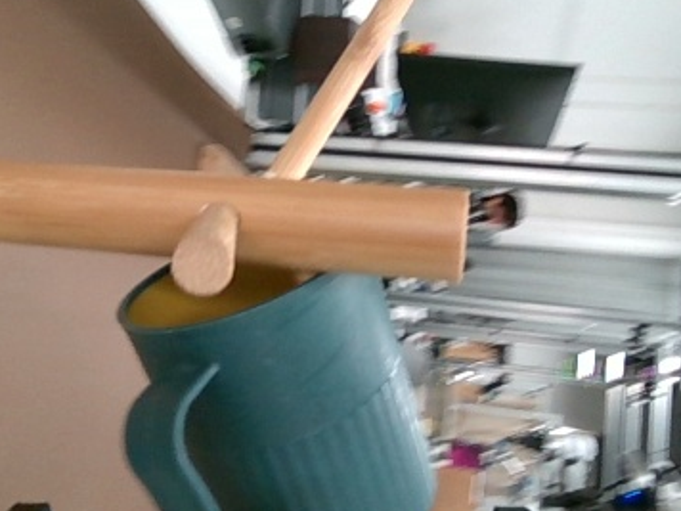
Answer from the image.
> How far into the scene is the spot at (12, 270), counting from the camera? (Unit: cm) No need to be exact. Leave out the unit.
48
> For this image, determine the depth of the spot at (278, 385). (Unit: cm) No need to be exact. Leave out the unit.
20
> Checking: how far is the spot at (347, 224) from my camera right now? (Unit: cm) No need to be exact. Leave out the unit.
19
> how far the spot at (123, 362) from the dark teal cup near (299, 423)
(Unit: cm) No need to be exact. Leave out the unit.
47
> Camera-to-dark teal cup near (299, 423) range? (Unit: cm) No need to be exact. Leave out the unit.
21
> Now determine: the spot at (123, 362) or the spot at (108, 249), which is farther from the camera?
spot at (123, 362)
> Which of the spot at (454, 272) and the spot at (98, 58) is the camera farther from?
spot at (98, 58)
